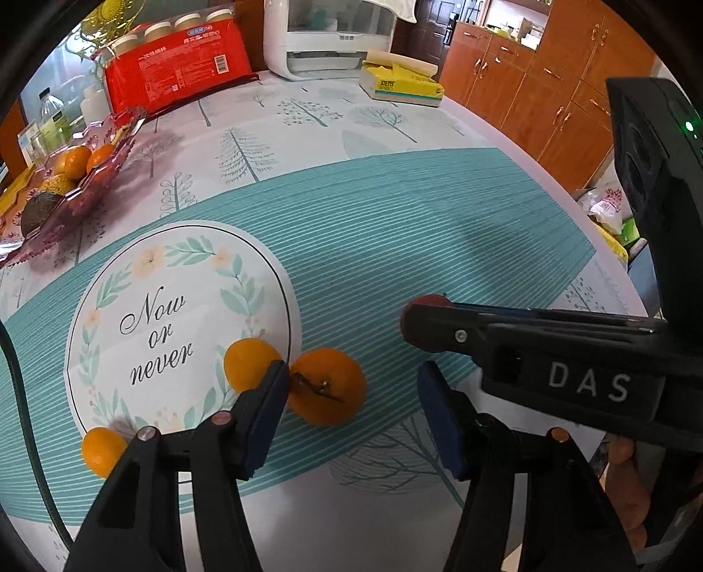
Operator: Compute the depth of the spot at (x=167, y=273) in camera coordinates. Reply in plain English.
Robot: From the viewpoint of this photo, the spot at (x=167, y=273) is 17.0 cm away.
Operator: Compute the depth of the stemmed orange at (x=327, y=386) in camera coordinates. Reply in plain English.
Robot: From the viewpoint of this photo, the stemmed orange at (x=327, y=386) is 11.6 cm away.
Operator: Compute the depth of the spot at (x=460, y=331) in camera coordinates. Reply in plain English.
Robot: From the viewpoint of this photo, the spot at (x=460, y=331) is 9.3 cm away.
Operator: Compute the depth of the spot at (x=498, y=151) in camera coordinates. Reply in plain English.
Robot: From the viewpoint of this photo, the spot at (x=498, y=151) is 34.4 cm away.
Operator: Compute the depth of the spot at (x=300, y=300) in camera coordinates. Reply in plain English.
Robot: From the viewpoint of this photo, the spot at (x=300, y=300) is 17.3 cm away.
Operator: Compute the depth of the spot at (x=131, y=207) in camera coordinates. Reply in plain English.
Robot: From the viewpoint of this photo, the spot at (x=131, y=207) is 20.0 cm away.
